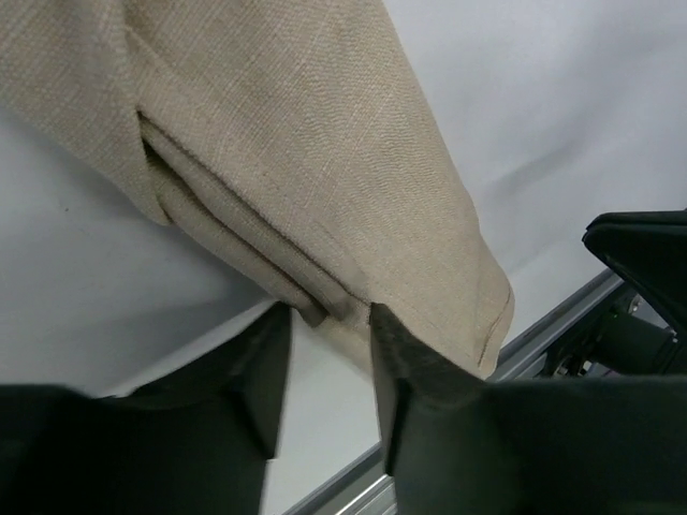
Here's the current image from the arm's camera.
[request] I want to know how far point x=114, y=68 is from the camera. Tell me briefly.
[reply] Point x=114, y=68 sits 8.2 cm from the camera.
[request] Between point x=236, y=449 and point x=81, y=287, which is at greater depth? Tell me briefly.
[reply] Between point x=236, y=449 and point x=81, y=287, the one lying at greater depth is point x=81, y=287.
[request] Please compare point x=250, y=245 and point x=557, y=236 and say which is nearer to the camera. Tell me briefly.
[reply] Depth-wise, of point x=250, y=245 and point x=557, y=236, the nearer is point x=250, y=245.
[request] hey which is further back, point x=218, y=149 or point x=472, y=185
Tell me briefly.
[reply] Of point x=218, y=149 and point x=472, y=185, the one sitting further away is point x=472, y=185.
